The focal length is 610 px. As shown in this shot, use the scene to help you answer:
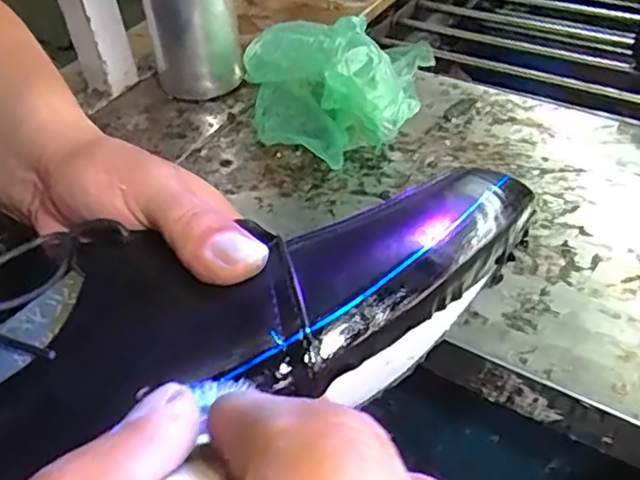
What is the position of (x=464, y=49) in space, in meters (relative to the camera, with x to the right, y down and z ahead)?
(0.188, -0.250, 0.808)

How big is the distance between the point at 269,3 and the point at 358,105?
0.366 meters

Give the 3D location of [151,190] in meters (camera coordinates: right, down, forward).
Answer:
(-0.063, -0.019, 0.226)

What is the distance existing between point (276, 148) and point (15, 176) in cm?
29.5

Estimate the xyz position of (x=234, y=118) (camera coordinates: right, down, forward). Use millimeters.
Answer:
(-83, -118, 588)

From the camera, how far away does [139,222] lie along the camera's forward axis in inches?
9.18

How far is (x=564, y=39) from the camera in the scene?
79.2cm

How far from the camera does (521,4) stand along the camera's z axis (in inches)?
33.45

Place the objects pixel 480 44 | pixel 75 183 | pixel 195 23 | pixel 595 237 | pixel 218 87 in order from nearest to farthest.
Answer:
1. pixel 75 183
2. pixel 595 237
3. pixel 195 23
4. pixel 218 87
5. pixel 480 44

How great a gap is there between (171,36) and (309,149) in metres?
0.186

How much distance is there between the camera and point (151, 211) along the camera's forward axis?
22.3 centimetres

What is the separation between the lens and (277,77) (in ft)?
1.846

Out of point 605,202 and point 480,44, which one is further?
point 480,44

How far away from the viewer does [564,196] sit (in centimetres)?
48.9

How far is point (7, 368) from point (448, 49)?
2.433ft

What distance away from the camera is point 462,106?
0.589m

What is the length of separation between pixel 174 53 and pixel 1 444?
0.472 m

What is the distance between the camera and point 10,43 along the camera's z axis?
0.318 metres

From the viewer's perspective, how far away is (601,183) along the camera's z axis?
0.503 meters

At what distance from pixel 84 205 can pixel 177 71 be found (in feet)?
1.278

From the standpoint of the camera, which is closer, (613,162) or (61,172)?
(61,172)

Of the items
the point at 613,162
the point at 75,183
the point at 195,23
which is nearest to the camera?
the point at 75,183

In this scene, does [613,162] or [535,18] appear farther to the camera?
[535,18]
